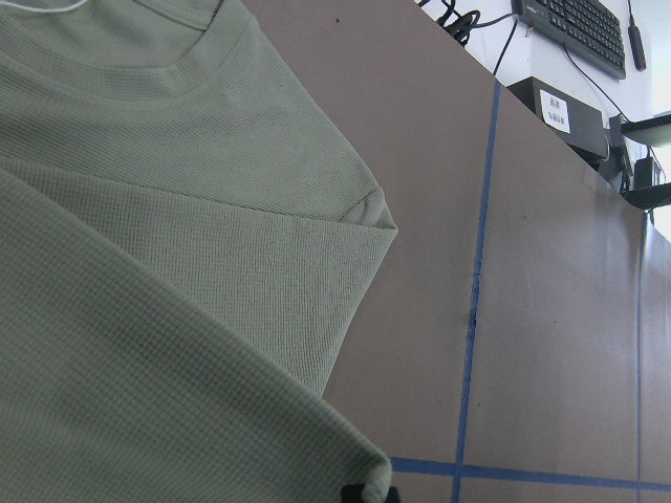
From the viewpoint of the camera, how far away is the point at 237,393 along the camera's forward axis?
0.173 meters

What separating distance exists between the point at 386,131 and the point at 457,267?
0.140 m

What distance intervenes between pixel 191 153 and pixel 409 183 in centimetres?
19.6

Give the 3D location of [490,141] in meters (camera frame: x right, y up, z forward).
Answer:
(0.161, 0.117, 0.509)

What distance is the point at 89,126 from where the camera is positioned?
0.253m

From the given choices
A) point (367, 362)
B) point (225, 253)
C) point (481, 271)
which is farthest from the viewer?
point (481, 271)

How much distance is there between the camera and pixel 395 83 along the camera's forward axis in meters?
0.421

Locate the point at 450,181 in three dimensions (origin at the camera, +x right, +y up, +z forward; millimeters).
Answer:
(106, 68, 454)

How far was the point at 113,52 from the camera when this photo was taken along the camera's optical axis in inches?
10.50

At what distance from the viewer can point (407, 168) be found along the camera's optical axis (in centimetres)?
41.8

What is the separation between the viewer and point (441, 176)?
0.448m

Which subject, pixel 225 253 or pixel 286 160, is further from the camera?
pixel 286 160

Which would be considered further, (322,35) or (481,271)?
(481,271)

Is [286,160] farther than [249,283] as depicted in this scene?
Yes

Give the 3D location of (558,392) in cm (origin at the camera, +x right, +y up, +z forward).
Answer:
(24.4, -15.2, 53.5)

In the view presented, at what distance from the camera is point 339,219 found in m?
0.358

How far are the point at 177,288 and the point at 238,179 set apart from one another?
0.262 ft

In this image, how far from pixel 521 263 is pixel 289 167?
0.303 m

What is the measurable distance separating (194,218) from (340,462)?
16.9 centimetres

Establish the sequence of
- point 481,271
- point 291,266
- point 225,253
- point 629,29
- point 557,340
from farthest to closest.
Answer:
1. point 629,29
2. point 557,340
3. point 481,271
4. point 291,266
5. point 225,253

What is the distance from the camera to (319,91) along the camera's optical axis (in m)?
0.364

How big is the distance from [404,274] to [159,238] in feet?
0.662

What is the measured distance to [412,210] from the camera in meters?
0.416
